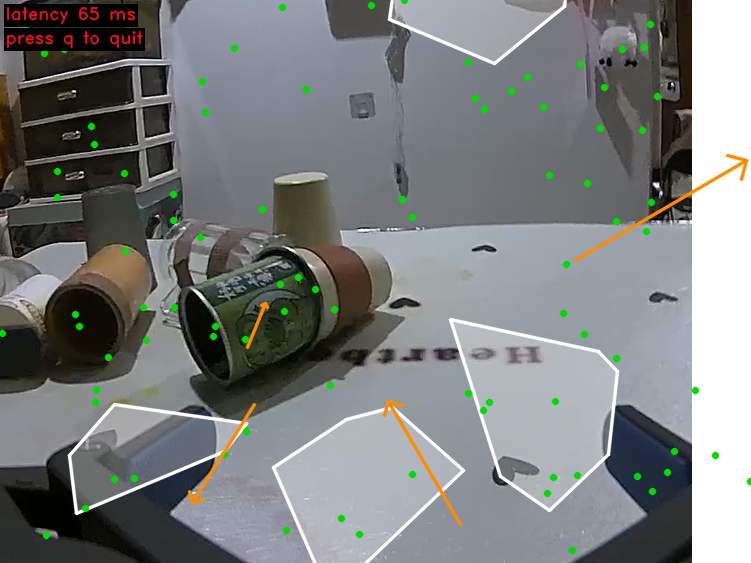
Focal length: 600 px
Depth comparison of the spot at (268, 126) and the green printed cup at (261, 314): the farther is the spot at (268, 126).
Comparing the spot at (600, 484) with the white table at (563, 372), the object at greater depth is the white table at (563, 372).
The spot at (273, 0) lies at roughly 4 ft from the camera.
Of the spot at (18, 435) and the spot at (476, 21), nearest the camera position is the spot at (18, 435).
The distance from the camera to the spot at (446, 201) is 4 ft.
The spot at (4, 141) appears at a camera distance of 5 ft.
